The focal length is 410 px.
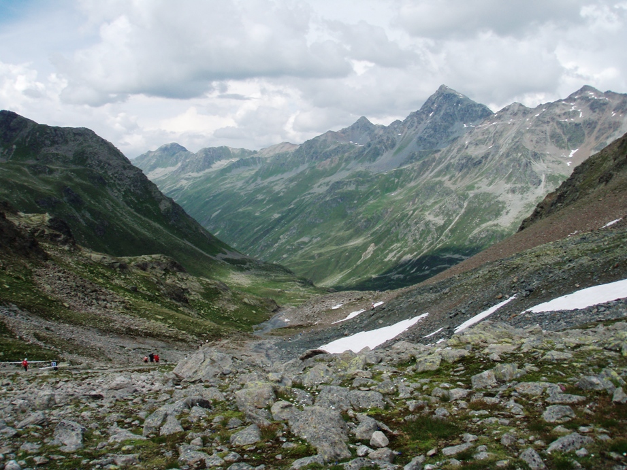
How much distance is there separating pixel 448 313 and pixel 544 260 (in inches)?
507

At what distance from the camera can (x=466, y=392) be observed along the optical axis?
16.1m

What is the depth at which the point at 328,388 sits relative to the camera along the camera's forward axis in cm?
1889

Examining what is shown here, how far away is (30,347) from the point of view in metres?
35.5

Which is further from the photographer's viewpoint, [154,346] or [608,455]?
[154,346]

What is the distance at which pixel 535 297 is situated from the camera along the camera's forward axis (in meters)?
37.3

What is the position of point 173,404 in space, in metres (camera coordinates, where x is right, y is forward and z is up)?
(-5.96, 17.46, -7.24)

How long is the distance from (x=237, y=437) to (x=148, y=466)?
3.00 metres

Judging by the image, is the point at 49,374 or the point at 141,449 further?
the point at 49,374

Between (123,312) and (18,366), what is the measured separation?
1203 inches

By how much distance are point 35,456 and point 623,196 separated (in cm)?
8939

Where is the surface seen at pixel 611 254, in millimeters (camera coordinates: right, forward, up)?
(27560, 37926, -1833)

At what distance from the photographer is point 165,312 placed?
6948 cm

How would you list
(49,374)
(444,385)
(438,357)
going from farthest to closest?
(49,374) > (438,357) > (444,385)

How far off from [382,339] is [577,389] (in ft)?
126

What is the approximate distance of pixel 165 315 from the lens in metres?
67.6

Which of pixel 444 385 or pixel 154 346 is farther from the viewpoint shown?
pixel 154 346

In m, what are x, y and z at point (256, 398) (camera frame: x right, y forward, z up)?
(-2.48, 17.97, -7.18)

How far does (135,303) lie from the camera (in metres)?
66.6

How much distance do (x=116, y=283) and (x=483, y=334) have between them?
68358 millimetres

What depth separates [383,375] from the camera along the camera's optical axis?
2028 centimetres

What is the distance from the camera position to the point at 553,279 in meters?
38.6

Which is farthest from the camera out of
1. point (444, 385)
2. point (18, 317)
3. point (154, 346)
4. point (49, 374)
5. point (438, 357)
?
point (154, 346)
